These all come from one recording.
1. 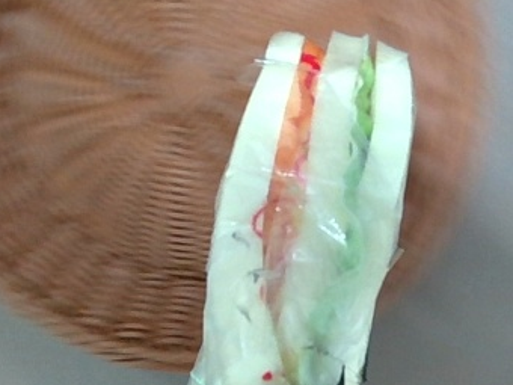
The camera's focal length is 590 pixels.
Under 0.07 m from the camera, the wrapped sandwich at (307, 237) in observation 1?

nope

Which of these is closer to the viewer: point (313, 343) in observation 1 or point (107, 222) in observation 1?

point (313, 343) in observation 1

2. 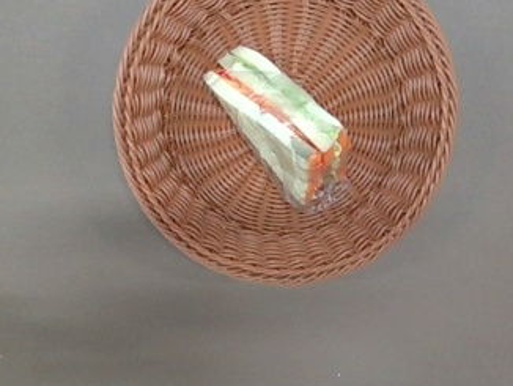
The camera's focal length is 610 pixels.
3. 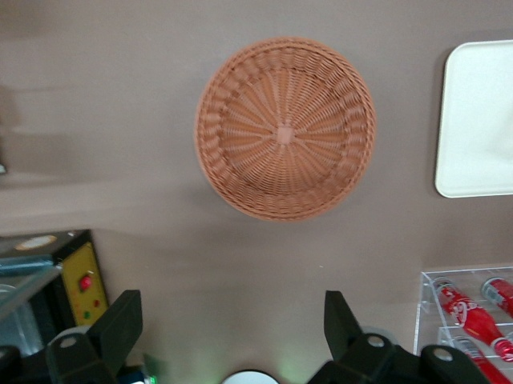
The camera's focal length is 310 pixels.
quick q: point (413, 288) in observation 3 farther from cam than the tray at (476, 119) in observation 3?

yep

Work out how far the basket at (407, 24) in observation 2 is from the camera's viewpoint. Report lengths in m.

0.525

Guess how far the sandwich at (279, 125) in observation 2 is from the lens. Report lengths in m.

0.470

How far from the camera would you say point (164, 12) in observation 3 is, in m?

0.508

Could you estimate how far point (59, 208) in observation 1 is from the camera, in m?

0.351

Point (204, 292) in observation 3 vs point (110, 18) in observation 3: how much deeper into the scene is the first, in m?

0.128

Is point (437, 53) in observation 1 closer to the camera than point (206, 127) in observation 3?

yep

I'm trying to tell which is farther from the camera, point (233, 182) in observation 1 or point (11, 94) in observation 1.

point (11, 94) in observation 1

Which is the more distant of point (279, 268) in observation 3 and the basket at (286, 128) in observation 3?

point (279, 268) in observation 3

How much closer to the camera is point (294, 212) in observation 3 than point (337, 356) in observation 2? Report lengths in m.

0.082

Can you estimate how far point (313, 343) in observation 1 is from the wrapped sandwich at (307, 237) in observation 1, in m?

0.023

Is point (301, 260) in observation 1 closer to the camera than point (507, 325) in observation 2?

yep

